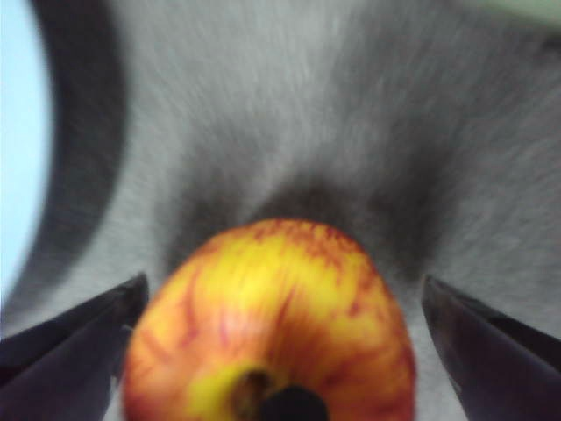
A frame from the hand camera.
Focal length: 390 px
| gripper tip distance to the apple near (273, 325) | 0.06 m |
